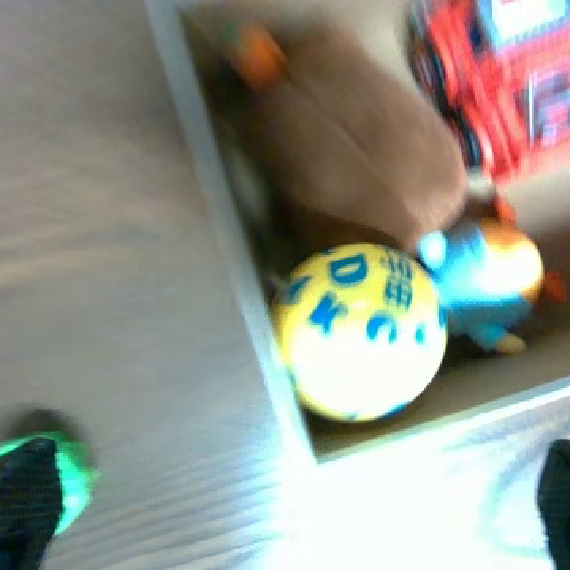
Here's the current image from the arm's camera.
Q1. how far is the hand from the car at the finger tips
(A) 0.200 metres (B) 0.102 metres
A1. (A) 0.200 metres

